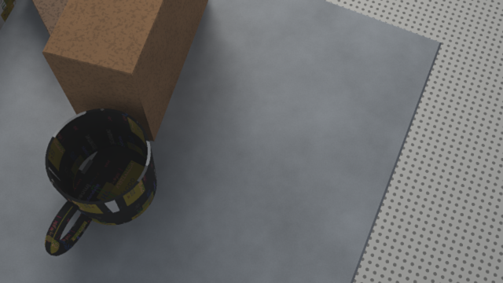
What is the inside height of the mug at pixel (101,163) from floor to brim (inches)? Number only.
2.3
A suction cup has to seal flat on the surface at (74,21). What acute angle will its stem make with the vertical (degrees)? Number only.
0
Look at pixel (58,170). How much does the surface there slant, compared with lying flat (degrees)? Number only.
87
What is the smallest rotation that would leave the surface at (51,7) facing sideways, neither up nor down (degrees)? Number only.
90
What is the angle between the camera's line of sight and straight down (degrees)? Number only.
25
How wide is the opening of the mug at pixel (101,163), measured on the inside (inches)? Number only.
2.8
